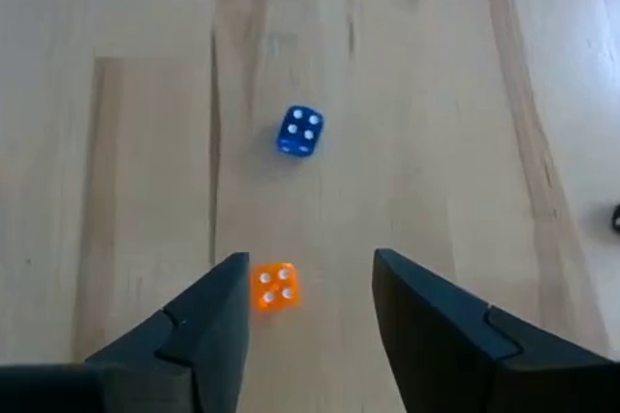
the tiny orange die at <273, 277> / the small blue die at <300, 132> distance ... 50 mm.
the small blue die at <300, 132> est. width ... 14 mm.
the tiny orange die at <273, 277> depth estimate ... 147 mm.
